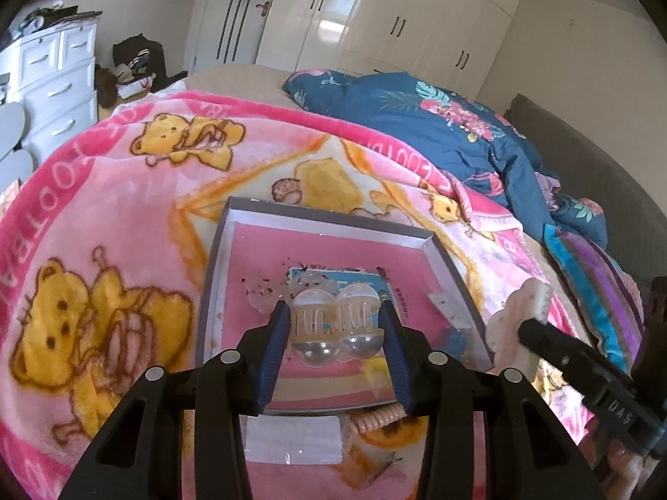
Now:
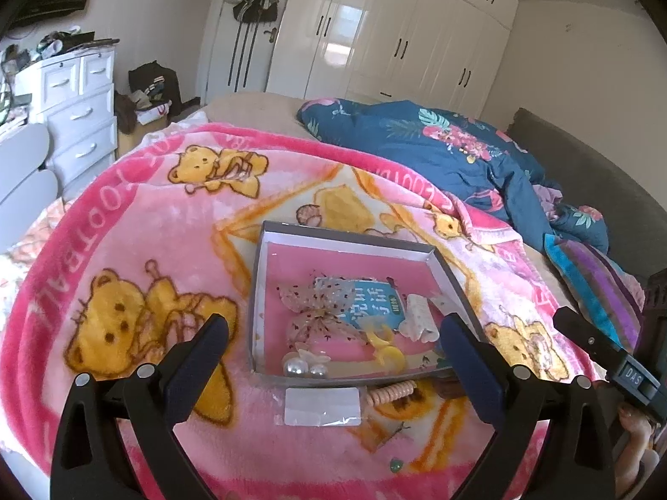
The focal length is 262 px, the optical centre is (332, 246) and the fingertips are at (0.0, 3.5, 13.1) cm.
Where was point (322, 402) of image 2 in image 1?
[292, 434]
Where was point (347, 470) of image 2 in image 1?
out of view
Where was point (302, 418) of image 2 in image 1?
[267, 453]
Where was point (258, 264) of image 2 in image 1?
[218, 249]
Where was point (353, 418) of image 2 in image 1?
[332, 455]
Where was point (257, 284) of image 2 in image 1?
[215, 275]
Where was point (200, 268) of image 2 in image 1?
[152, 256]
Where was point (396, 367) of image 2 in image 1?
[386, 384]
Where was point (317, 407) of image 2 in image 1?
[286, 439]
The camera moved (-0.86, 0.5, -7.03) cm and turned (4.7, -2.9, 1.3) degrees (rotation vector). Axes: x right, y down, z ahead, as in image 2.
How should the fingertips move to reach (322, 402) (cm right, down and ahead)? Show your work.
In image 1: (292, 434)
Lens distortion: too large to triangulate
Depth ~ 21.2 cm
Right of the camera ~ -1.0 cm
Down from the camera ~ 14.6 cm
Offset = (right, down, depth) - fingertips = (-1.0, 14.6, 21.2) - (0.0, 3.5, 13.1) = (-1.0, 11.1, 8.1) cm
Between the fingers? no
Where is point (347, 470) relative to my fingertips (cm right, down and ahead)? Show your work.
In image 1: out of view, so can't triangulate
Depth ~ 17.4 cm
Right of the camera ~ 1.3 cm
Down from the camera ~ 20.7 cm
Offset = (right, down, depth) - fingertips = (1.3, 20.7, 17.4) - (0.0, 3.5, 13.1) = (1.3, 17.2, 4.3) cm
Between the fingers? no
